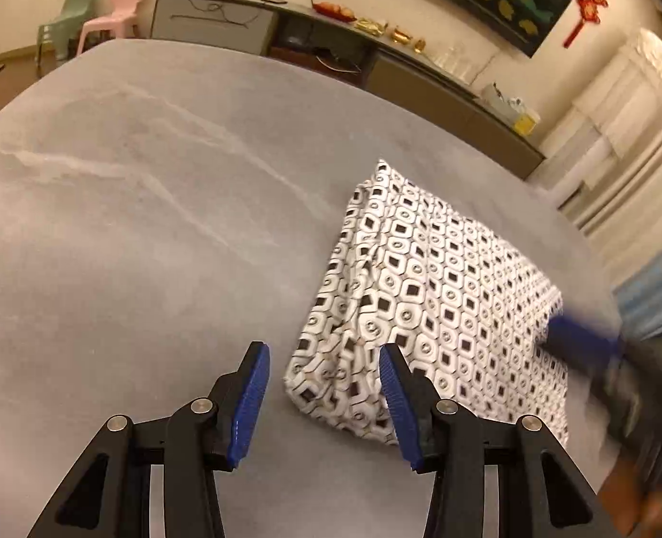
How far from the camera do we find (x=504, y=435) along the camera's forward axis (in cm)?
6.6

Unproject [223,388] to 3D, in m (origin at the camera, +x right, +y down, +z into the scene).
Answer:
(-0.034, 0.038, 0.084)

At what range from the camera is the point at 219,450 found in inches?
2.42

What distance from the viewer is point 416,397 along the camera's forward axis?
8.4cm

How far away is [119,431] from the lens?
0.06 meters

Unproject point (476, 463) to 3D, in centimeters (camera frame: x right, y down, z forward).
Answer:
(3.6, 4.6, 5.4)

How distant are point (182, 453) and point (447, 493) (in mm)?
63

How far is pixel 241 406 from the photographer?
78 mm

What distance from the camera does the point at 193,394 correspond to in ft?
0.43

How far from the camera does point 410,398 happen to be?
0.275ft

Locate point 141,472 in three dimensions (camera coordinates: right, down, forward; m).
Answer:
(-0.052, 0.057, 0.055)

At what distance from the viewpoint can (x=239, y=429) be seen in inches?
2.82

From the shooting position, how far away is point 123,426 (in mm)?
60
